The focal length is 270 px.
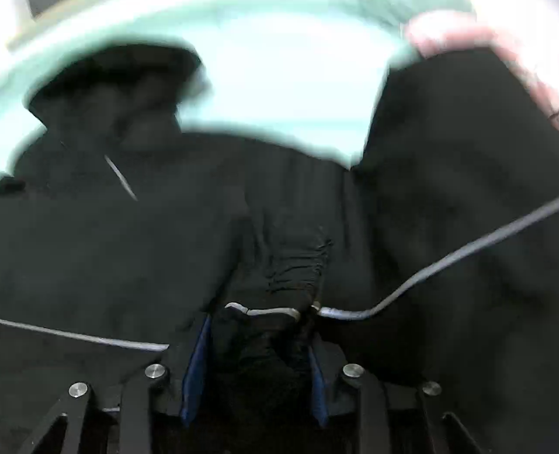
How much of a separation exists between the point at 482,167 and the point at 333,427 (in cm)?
12.7

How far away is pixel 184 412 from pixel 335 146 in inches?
10.17

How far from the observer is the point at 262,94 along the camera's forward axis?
325 mm

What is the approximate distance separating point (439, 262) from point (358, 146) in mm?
181

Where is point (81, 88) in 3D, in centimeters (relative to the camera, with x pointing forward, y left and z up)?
(29.6, 29.9, 22.8)

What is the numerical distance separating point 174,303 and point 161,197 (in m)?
0.091

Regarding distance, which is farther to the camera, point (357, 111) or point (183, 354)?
point (357, 111)

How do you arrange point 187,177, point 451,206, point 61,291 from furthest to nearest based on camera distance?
point 187,177 → point 61,291 → point 451,206

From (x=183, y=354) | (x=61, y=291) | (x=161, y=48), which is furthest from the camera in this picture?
(x=161, y=48)

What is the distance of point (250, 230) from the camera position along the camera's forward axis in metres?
0.179

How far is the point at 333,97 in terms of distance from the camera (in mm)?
325

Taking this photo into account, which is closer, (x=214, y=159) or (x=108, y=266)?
(x=108, y=266)

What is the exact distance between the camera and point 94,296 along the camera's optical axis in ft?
0.490

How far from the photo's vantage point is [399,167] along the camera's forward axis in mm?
156

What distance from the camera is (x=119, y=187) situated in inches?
7.97

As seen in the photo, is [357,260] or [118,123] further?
[118,123]

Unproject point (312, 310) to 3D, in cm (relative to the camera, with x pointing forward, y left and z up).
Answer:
(13.1, -1.7, -4.2)

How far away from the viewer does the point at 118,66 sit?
0.974ft

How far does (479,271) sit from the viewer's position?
3.65 inches

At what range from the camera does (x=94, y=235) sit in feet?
0.580

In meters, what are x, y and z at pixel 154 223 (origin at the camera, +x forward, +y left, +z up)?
(0.183, 0.091, 0.003)

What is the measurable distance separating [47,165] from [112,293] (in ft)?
0.688

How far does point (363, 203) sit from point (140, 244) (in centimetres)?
16.1
